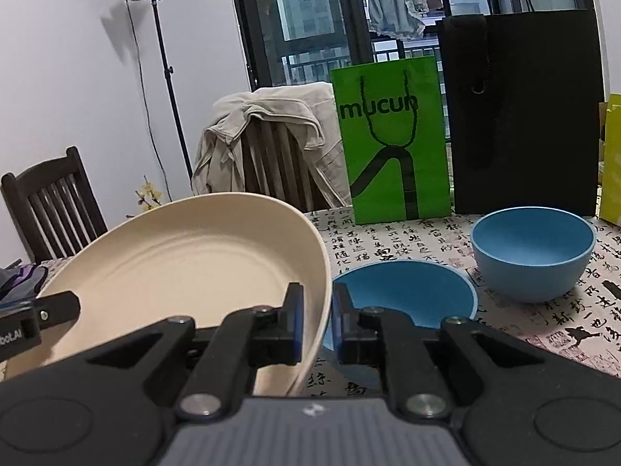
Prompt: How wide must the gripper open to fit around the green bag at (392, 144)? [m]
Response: 0.175 meters

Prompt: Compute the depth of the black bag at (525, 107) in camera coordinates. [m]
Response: 0.531 meters

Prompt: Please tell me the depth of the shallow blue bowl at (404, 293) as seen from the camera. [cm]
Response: 39.1 centimeters

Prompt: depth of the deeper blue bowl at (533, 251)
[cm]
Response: 43.7 centimeters

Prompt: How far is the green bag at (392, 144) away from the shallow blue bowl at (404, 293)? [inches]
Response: 12.3 inches

